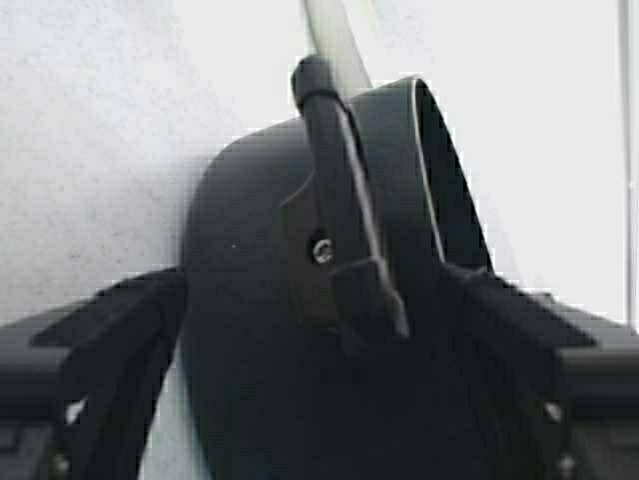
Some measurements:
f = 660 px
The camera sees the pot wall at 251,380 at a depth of 251mm.
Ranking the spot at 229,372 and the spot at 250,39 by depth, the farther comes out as the spot at 250,39.
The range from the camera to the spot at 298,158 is 276mm.
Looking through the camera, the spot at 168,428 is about 251mm away.
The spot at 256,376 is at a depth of 250mm.
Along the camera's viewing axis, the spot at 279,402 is 243mm out.
